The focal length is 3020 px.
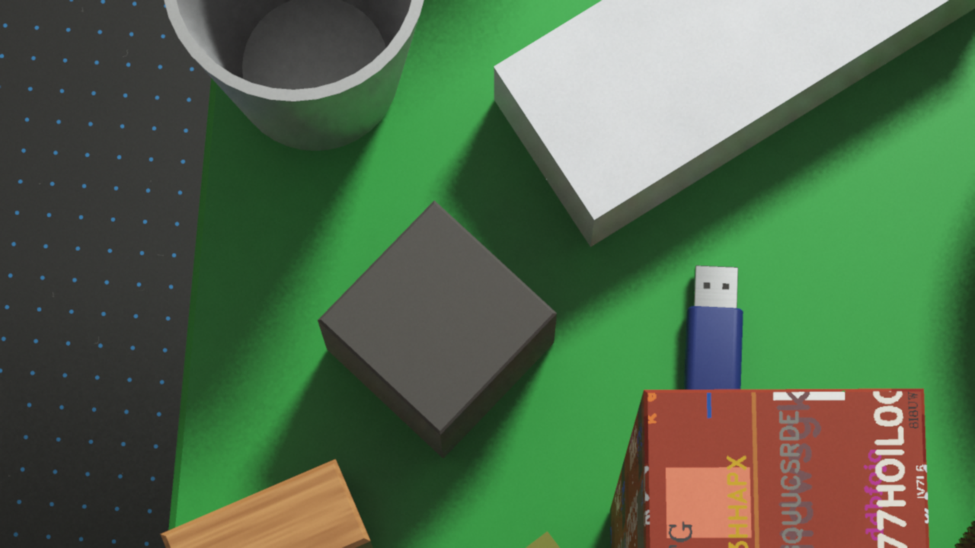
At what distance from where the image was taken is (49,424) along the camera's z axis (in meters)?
1.622

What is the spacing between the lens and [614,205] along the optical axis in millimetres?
817

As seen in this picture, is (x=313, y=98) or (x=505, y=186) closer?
(x=313, y=98)

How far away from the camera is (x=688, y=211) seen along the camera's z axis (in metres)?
0.852

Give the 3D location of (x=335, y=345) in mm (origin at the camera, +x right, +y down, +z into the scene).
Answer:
(-41, 20, 818)

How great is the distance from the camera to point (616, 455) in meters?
0.838

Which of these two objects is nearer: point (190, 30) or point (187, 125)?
point (190, 30)

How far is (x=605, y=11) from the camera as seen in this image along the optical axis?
2.715 ft

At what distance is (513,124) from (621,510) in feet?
0.473

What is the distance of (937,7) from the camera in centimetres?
82.9

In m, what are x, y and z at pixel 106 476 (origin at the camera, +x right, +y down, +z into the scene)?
(-0.204, 0.108, 1.616)

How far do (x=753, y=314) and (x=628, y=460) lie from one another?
145 mm

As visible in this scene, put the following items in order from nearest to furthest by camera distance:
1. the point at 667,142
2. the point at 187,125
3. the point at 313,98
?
the point at 313,98 < the point at 667,142 < the point at 187,125

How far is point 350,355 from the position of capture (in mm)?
806

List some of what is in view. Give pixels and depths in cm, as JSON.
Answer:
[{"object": "USB stick", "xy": [714, 331], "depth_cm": 83.6}]

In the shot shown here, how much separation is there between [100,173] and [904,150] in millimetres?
861

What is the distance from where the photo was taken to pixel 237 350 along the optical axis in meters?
0.845

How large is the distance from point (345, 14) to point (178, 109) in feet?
2.651
